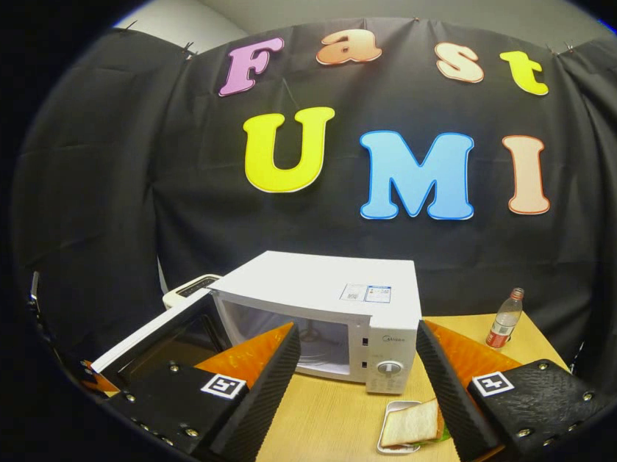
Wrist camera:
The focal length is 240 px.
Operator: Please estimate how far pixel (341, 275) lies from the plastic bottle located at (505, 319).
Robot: 40.9 cm.
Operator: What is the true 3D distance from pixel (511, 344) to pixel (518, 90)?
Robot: 96.2 cm.
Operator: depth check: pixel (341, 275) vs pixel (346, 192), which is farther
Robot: Pixel (346, 192).
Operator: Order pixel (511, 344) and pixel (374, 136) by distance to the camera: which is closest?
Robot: Pixel (511, 344).
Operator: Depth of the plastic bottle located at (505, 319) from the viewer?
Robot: 36.0 cm.
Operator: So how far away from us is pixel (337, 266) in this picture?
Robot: 55.2 cm.
